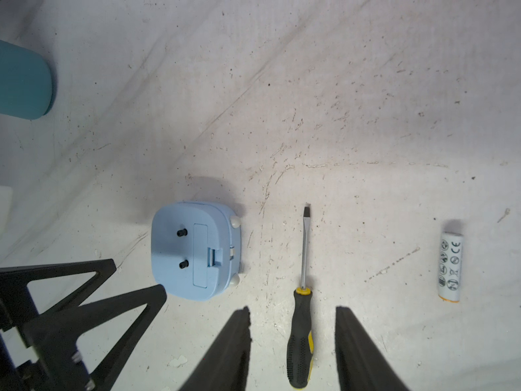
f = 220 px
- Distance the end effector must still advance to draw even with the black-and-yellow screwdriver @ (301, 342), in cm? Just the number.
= 6.3
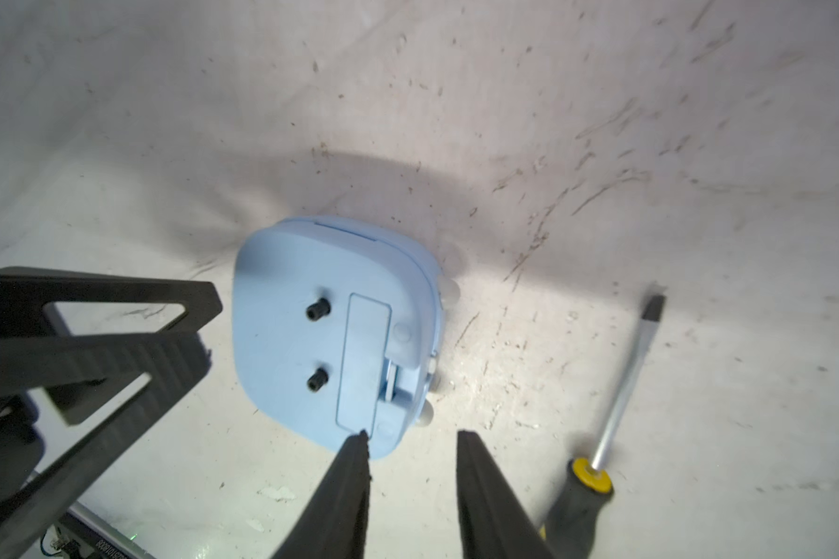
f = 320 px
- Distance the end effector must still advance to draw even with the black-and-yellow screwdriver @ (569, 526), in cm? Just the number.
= 1.2
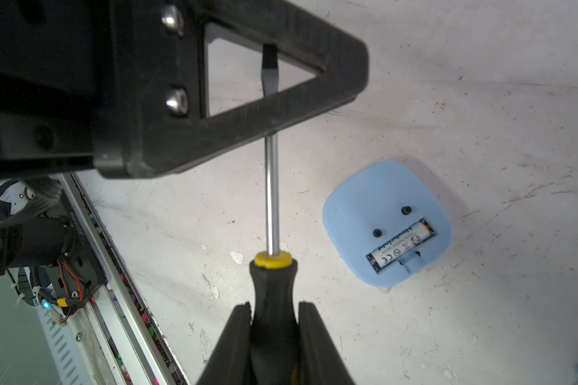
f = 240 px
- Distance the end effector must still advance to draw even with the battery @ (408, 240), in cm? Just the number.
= 9.4
